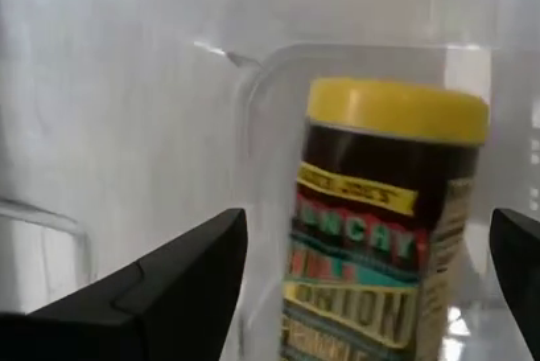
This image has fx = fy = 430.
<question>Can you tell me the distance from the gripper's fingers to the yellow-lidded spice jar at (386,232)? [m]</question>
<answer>0.014m</answer>
